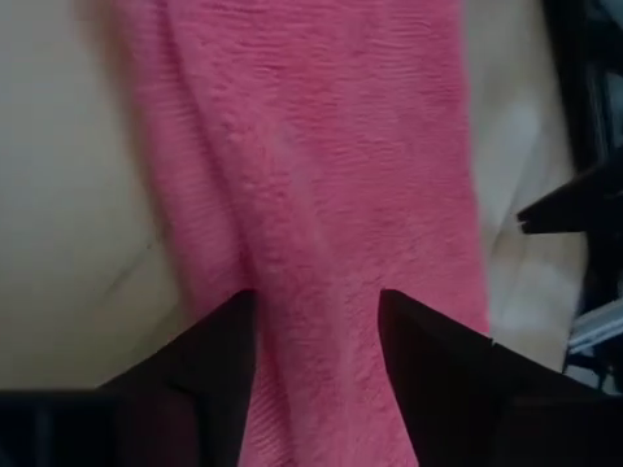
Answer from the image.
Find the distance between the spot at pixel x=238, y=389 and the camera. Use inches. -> 3.2 inches
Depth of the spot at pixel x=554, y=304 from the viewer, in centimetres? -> 34.3 centimetres
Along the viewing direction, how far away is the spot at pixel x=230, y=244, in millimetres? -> 106 millimetres
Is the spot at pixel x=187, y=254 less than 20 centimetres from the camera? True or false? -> true
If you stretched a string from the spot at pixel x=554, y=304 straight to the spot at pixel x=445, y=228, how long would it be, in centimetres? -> 20.8 centimetres
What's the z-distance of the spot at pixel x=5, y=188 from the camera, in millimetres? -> 71 millimetres
